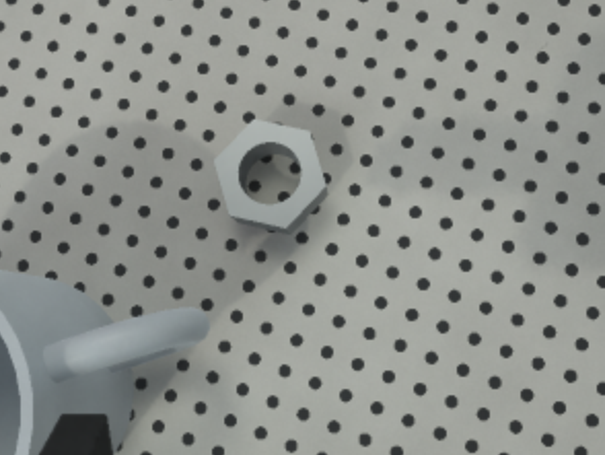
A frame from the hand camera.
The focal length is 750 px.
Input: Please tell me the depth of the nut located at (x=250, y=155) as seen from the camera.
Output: That's 24.4 cm.
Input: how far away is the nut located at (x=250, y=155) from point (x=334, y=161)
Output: Straight line: 3.0 cm.
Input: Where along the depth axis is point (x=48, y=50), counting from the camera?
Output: I'd say 26.7 cm.
